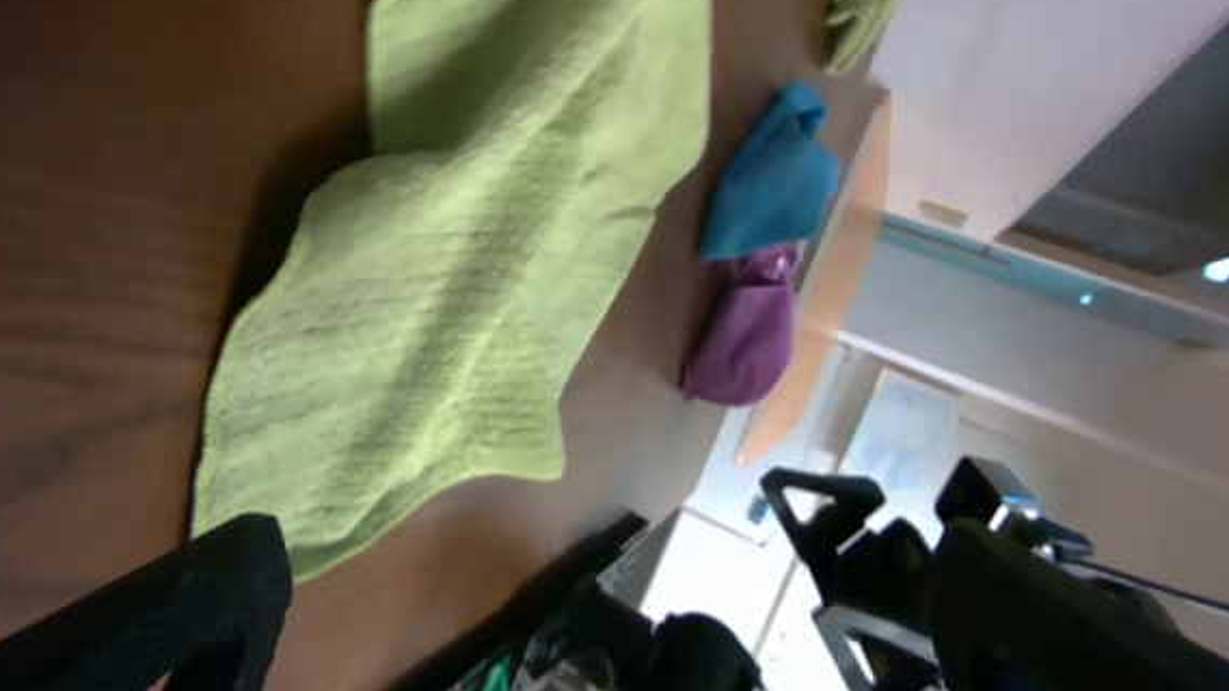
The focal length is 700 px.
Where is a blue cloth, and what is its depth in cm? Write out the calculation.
Position in the image: (780, 182)
Endpoints: (732, 160), (825, 206)
Apparent span = √((825 - 732)² + (206 - 160)²) = 104 px
True span ≈ 8.5 cm
Depth = focal length × true span / apparent span = 700 × 8.5 / 104 = 57.2 cm
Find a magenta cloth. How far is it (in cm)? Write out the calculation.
Position in the image: (737, 368)
Endpoints: (715, 311), (790, 339)
Apparent span = √((790 - 715)² + (339 - 311)²) = 80 px
True span ≈ 8.2 cm
Depth = focal length × true span / apparent span = 700 × 8.2 / 80 = 71.7 cm
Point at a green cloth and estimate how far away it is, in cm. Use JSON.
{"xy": [407, 344], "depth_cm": 26.8}
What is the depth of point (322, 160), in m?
0.20
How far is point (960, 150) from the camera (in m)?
1.53
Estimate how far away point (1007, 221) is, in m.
1.95
